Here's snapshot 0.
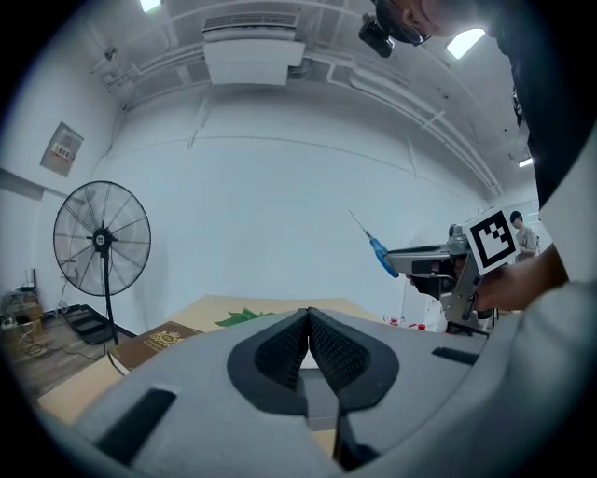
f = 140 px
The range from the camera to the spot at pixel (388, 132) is 1.434 m.
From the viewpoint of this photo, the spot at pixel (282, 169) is 1.126 m away.
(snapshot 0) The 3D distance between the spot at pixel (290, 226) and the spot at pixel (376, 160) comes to 1.215 m.
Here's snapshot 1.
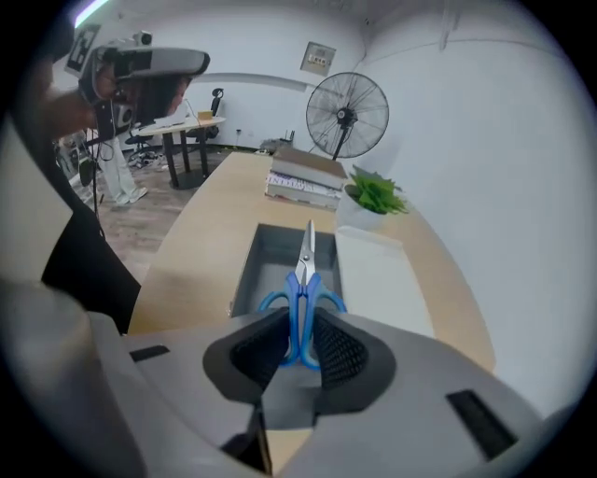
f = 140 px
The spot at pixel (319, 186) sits 0.389 m from the camera.
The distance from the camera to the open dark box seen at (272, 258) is 0.238 m.
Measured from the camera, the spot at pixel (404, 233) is 0.442 m away.
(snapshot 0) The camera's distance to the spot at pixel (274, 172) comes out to 1.112 m.
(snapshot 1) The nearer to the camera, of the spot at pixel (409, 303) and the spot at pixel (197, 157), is the spot at pixel (409, 303).
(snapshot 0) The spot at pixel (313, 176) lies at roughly 1.168 m from the camera.
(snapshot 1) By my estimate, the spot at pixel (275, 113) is 1.916 m from the camera.
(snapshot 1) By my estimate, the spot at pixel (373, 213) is 0.253 m from the camera.
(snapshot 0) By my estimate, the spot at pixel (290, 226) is 1.089 m from the camera.
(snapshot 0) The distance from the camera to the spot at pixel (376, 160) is 1.323 m.
